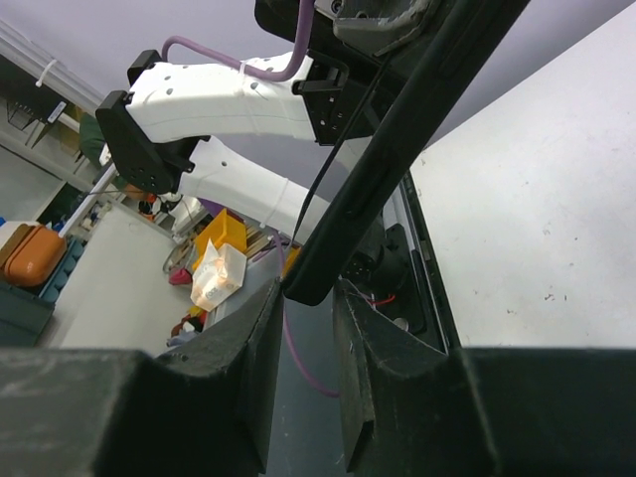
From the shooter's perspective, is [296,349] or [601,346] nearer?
[601,346]

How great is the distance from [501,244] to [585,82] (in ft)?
0.849

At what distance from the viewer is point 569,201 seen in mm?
451

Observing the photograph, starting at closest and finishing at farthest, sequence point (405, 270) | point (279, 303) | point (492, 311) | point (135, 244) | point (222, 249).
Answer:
point (279, 303)
point (492, 311)
point (405, 270)
point (222, 249)
point (135, 244)

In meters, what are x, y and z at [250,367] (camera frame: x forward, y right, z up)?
(0.071, -0.012, -0.024)

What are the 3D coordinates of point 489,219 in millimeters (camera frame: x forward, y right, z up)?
(523, 233, 24)

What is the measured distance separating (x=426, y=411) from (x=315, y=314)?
64.7 centimetres

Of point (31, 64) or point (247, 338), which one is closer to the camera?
point (247, 338)

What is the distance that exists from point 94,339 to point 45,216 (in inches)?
40.84

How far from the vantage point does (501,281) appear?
46.2 centimetres

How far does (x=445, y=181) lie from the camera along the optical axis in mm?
624

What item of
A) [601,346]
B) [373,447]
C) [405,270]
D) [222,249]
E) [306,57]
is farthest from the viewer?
[222,249]

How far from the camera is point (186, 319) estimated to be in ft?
8.654

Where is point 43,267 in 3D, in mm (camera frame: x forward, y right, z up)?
(2195, -1547, -174)

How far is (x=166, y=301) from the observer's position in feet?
9.136

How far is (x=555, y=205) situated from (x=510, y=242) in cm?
6.7

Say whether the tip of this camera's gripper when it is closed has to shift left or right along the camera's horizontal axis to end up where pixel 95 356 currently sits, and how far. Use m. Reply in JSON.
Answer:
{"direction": "left", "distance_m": 0.016}

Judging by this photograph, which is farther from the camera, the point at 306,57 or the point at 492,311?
the point at 492,311

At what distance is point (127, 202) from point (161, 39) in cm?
262.2

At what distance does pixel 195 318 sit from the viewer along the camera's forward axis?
264.5cm

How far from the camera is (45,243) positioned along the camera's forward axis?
7.359 feet

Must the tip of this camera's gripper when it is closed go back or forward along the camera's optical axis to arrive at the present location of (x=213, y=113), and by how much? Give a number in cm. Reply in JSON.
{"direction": "forward", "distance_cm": 19.7}

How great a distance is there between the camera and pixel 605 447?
0.029 meters

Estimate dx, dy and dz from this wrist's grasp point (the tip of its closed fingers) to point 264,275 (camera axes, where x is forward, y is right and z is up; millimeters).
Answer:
(725, -111, -67)

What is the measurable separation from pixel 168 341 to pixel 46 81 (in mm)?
2152

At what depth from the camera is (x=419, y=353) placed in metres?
0.077

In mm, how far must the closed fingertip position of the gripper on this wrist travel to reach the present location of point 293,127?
215
